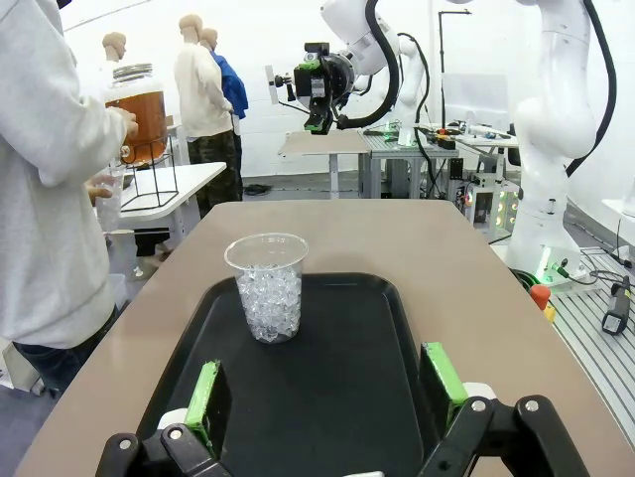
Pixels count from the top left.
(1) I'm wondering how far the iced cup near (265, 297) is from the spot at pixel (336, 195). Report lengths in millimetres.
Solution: 2238
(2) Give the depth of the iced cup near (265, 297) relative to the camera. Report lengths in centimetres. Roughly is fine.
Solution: 38
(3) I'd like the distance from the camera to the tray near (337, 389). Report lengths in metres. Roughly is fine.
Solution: 0.34
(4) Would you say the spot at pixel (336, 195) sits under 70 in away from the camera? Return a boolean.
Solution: False
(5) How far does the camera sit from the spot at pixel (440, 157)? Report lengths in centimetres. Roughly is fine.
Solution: 229
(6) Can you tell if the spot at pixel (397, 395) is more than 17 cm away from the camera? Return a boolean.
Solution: True
